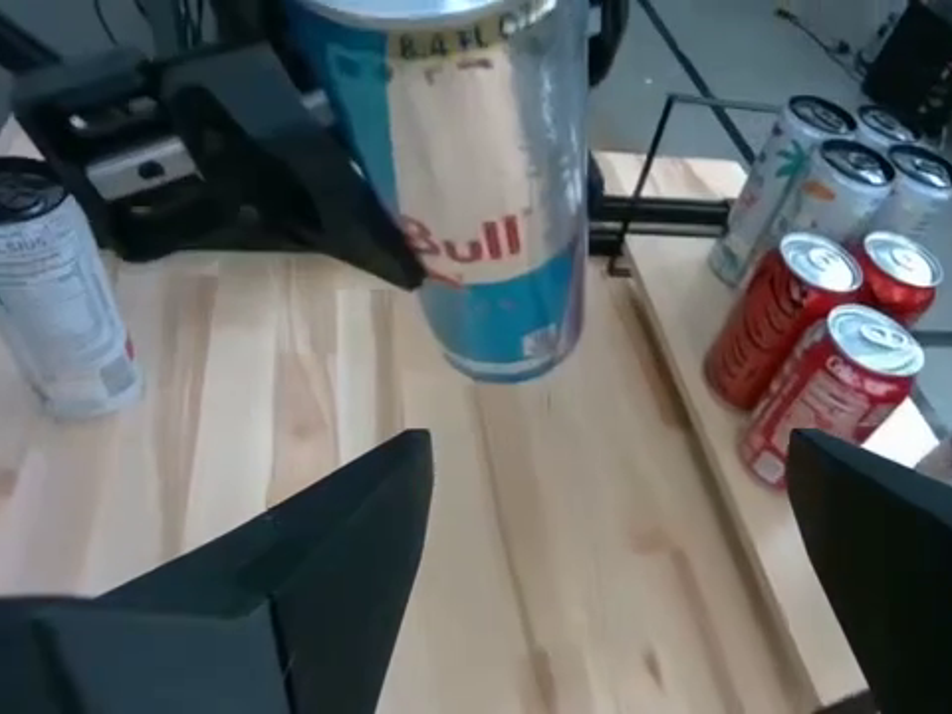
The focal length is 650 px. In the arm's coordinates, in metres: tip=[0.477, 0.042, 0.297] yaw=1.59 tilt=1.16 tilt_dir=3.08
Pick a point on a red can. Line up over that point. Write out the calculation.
Red can: pixel (808, 276)
Where the gripper would land: below the picture
Offset right in the picture ≈ 0.164 m
Offset up in the picture ≈ 0.245 m
Picture right, in the arm's axes = (cos(yaw), sin(yaw)) = (cos(1.59), sin(1.59)) = (-0.019, 1.000)
Picture up, in the arm's axes = (-sin(yaw), cos(yaw)) = (-1.000, -0.019)
Move = offset right × picture right + offset up × picture up = 0.164 × (-0.019, 1.000) + 0.245 × (-1.000, -0.019) = (-0.248, 0.159) m
Target = tip + move = (0.477, 0.042) + (-0.248, 0.159) = (0.229, 0.201) m
Length of the move = √((-0.248)² + 0.159²) = 0.295 m
Already lined up (within 0.02 m)? 0.295 ≥ 0.02, so no
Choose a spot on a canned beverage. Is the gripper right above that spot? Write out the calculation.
Canned beverage: pixel (812, 121)
Where the gripper would land: below the picture
Offset right in the picture ≈ 0.190 m
Offset up in the picture ≈ 0.386 m
Picture right, in the arm's axes = (cos(yaw), sin(yaw)) = (cos(1.59), sin(1.59)) = (-0.019, 1.000)
Picture up, in the arm's axes = (-sin(yaw), cos(yaw)) = (-1.000, -0.019)
Move = offset right × picture right + offset up × picture up = 0.190 × (-0.019, 1.000) + 0.386 × (-1.000, -0.019) = (-0.390, 0.183) m
Target = tip + move = (0.477, 0.042) + (-0.390, 0.183) = (0.087, 0.225) m
Length of the move = √((-0.390)² + 0.183²) = 0.431 m
Lined up (within 0.02 m)? 0.431 ≥ 0.02, so no
